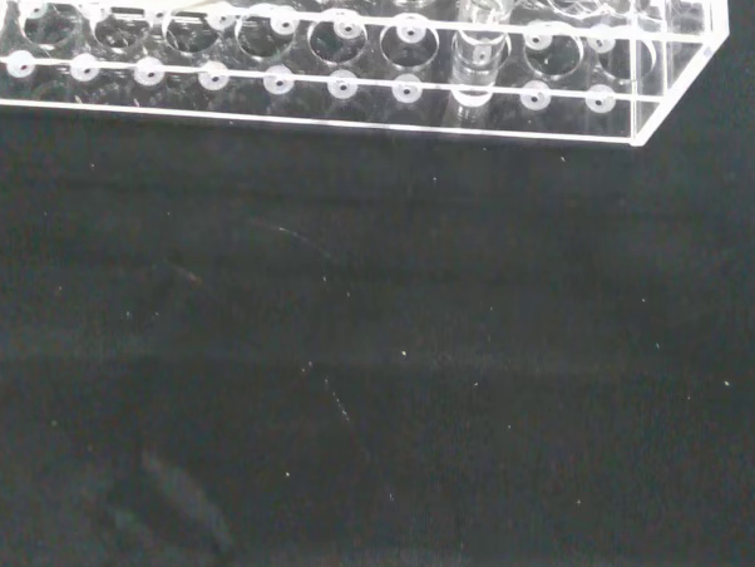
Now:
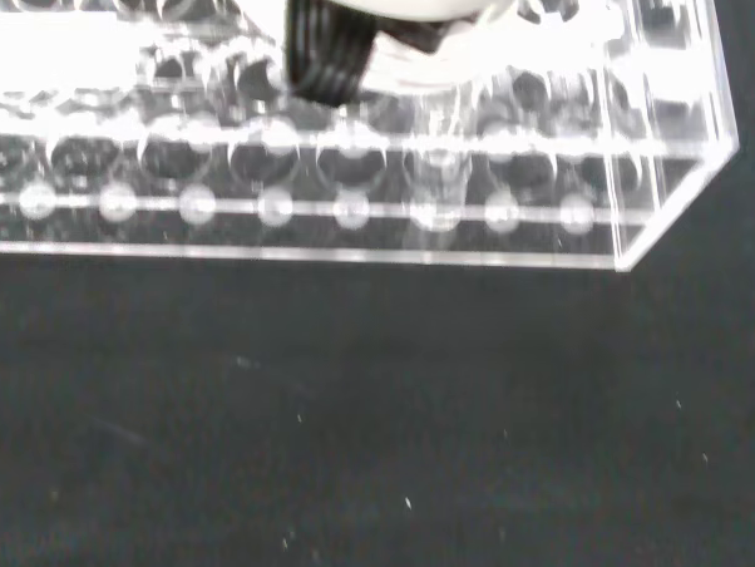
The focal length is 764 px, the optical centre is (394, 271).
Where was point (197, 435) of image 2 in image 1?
[247, 275]
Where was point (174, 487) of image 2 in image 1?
[227, 312]
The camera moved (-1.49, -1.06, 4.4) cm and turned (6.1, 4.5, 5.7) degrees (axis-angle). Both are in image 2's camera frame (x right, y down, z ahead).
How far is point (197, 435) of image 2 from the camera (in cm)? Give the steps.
Match in image 1: (247, 275)
Lens distortion: small
Corrected for the turn = (247, 275) rotated by (-6.1, -4.5, -5.7) degrees = (188, 375)
Parallax in y = 375 - 435 = -60 px
Pixels from centre = 375 - 271 = 104 px
Depth = (focal length × move down - pixels from centre × move ahead) / parallax = (764 × (-1.06) - 104 × 4.4) / (-60) = (-809.84 - 457.6) / (-60) = -1267.44 / (-60) = 21.1 cm
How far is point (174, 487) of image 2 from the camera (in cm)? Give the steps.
Match in image 1: (227, 312)
Lens distortion: small
Corrected for the turn = (227, 312) rotated by (-6.1, -4.5, -5.7) degrees = (170, 416)
Parallax in y = 416 - 487 = -71 px
Pixels from centre = 416 - 271 = 145 px
Depth = (focal length × move down - pixels from centre × move ahead) / parallax = (764 × (-1.06) - 145 × 4.4) / (-71) = (-809.84 - 638) / (-71) = -1447.84 / (-71) = 20.4 cm
